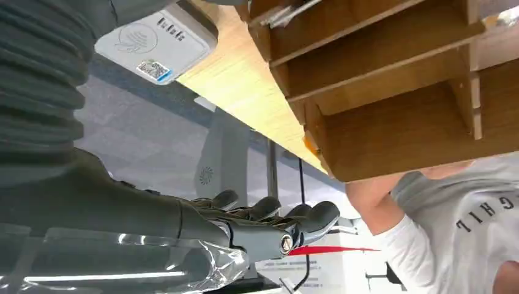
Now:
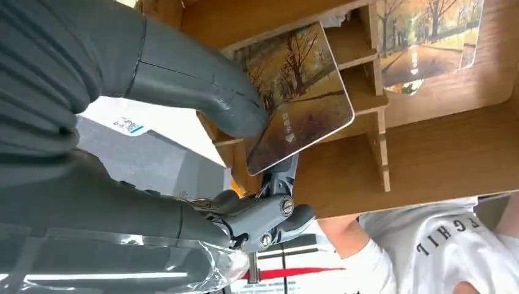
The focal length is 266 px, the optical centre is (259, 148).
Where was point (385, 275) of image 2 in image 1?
[421, 251]
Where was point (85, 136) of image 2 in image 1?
[112, 115]
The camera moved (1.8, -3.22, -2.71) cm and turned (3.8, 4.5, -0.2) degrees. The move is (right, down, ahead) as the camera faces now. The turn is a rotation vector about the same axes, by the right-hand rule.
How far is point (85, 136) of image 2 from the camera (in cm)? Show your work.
Match in image 1: (112, 115)
Lens distortion: small
Corrected for the turn = (112, 115) rotated by (-3.8, -4.5, 0.2) degrees = (85, 131)
Parallax in y = 131 − 136 = -5 px, too small to triangulate
Estimated depth ≈ 168.3 cm
